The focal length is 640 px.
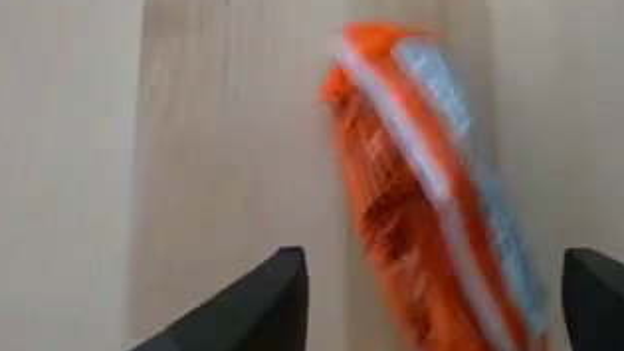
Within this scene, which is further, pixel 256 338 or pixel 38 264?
pixel 38 264

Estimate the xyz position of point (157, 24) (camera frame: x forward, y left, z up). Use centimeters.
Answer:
(13.9, 3.2, 3.2)

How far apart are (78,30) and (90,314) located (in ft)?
0.19

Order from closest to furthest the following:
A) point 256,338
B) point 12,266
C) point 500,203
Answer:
point 256,338 < point 500,203 < point 12,266

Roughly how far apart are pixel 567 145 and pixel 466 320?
0.05m

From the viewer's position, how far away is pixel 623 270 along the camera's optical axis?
3.61 inches

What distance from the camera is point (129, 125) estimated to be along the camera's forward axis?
0.14 m

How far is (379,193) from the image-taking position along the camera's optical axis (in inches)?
4.53

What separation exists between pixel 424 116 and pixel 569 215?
0.04 meters

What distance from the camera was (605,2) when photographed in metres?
0.14

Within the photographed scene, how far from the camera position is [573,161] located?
0.13m

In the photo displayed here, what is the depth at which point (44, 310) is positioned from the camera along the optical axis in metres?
0.13

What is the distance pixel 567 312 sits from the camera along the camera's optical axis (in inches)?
4.02

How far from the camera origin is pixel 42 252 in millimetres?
133

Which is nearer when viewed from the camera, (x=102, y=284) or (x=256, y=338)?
(x=256, y=338)

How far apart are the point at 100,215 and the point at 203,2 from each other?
4.9cm

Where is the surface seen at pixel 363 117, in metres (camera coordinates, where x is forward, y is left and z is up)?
(0.119, -0.010, 0.011)

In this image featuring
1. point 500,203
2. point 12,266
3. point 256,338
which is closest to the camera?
point 256,338

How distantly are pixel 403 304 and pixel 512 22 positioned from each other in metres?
0.07

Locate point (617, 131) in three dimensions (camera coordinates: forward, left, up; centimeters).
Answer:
(13.4, -6.7, 1.0)

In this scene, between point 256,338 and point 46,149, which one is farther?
point 46,149

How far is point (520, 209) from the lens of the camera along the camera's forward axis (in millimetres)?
132

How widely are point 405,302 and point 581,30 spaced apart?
7.4cm
